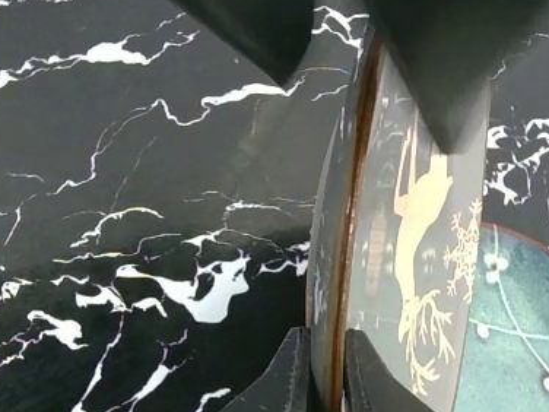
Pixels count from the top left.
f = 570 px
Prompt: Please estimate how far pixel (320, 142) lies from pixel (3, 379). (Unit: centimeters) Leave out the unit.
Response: 18.7

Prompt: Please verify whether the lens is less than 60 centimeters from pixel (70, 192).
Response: Yep.

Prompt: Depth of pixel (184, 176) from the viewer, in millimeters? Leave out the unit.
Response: 276

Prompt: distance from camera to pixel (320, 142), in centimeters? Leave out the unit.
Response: 31.3

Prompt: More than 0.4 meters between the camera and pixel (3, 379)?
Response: Nope.

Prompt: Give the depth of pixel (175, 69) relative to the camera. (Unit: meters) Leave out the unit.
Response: 0.301

